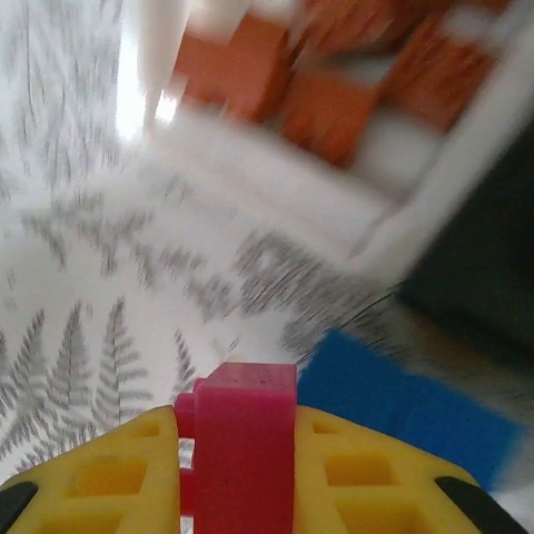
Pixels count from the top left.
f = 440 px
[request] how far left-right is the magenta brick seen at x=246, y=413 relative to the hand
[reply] right by 0.002m
